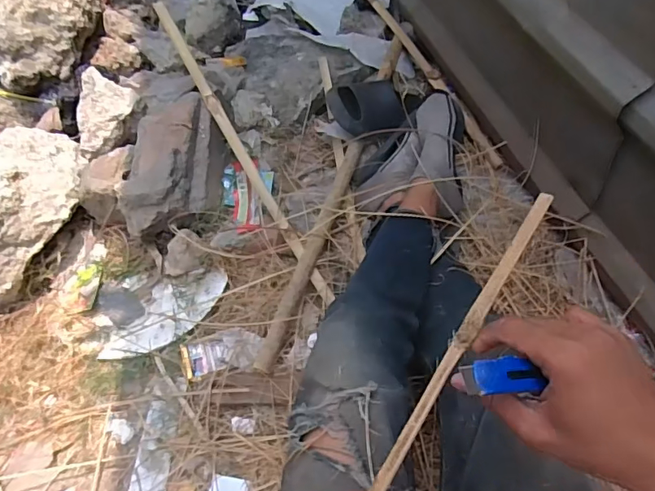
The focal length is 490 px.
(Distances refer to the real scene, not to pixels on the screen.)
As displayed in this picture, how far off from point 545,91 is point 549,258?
295mm

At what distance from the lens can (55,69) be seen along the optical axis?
1133 mm

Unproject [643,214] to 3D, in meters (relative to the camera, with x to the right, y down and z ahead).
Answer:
(0.461, -0.046, 0.699)

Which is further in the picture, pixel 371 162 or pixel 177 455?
pixel 371 162

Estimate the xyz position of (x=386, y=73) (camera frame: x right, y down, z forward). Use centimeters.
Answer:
(14.2, -40.9, 116.5)

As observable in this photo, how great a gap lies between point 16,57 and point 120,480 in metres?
0.925

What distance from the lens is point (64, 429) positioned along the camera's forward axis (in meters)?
0.850

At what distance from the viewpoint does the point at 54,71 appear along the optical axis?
3.721ft

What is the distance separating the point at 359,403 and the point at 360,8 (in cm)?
111.8

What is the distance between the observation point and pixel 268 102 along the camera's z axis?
3.783 feet

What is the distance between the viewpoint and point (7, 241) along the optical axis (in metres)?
0.896

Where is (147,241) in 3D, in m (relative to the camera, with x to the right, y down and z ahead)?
(-0.363, -0.007, 0.994)

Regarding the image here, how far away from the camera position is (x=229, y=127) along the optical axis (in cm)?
101.3

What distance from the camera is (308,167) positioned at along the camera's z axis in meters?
1.087

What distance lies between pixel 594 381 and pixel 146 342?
0.801 meters

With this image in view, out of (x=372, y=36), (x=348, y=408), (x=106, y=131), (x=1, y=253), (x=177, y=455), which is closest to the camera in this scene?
(x=348, y=408)

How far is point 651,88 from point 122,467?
0.973 metres

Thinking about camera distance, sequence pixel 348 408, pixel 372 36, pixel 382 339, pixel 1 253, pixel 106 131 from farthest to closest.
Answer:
1. pixel 372 36
2. pixel 106 131
3. pixel 1 253
4. pixel 382 339
5. pixel 348 408

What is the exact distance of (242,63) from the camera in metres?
1.201

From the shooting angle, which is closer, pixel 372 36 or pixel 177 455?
pixel 177 455

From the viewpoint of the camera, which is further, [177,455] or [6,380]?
[6,380]

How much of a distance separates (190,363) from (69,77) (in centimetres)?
74.9

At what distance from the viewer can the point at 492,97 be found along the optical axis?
1.039 m
